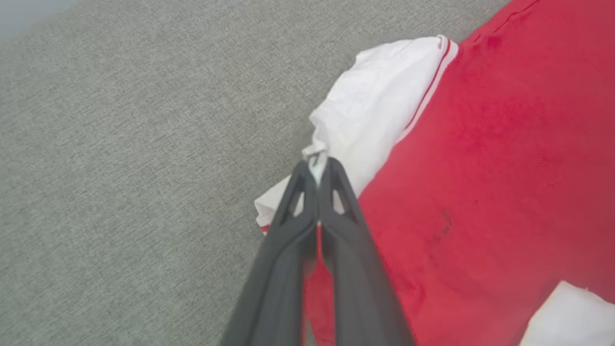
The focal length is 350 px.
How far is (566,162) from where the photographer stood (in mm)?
222

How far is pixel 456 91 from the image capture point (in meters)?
0.231

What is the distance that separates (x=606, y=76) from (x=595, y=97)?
25 mm

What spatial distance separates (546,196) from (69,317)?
0.285 m

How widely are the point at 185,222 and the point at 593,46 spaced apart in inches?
12.88

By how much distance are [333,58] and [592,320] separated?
0.737 feet

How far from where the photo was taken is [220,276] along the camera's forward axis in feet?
0.653

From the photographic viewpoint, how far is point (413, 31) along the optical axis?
0.248 m

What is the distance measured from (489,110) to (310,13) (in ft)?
0.484

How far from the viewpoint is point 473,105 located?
22.9 cm

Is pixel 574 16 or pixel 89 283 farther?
pixel 574 16

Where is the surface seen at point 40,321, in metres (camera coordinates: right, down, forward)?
(-0.137, 0.077, 0.193)

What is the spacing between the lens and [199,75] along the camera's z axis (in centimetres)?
23.6

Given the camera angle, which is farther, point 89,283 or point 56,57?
point 56,57

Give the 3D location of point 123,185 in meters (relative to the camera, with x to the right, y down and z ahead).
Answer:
(-0.107, 0.007, 0.213)

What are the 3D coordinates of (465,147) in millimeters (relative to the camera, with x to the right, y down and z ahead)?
(104, -17, 221)

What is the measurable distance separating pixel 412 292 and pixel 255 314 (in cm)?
15.2

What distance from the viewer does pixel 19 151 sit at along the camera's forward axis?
0.730 ft

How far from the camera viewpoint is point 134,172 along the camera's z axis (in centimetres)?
21.6

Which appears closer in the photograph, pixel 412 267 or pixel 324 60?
pixel 412 267

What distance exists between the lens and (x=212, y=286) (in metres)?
0.198
